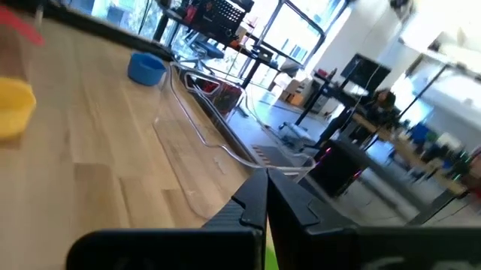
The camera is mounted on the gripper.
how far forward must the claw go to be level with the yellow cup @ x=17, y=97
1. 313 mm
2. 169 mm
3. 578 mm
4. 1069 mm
2. 169 mm
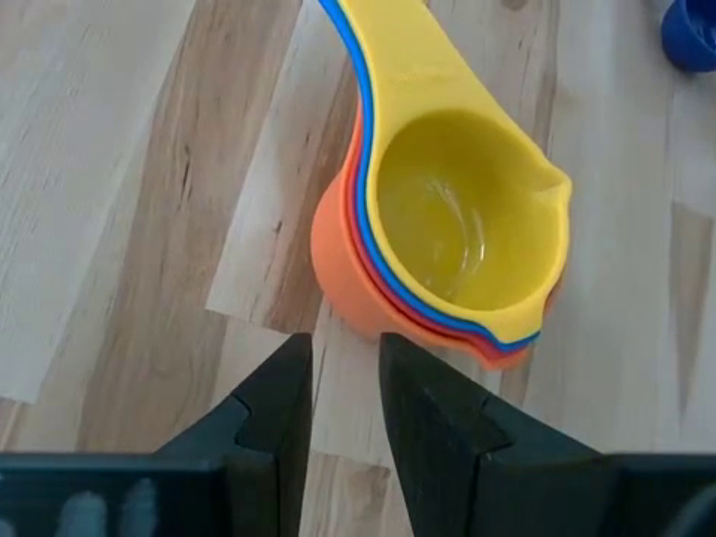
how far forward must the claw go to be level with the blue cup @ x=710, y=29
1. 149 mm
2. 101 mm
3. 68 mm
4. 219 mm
4. 219 mm
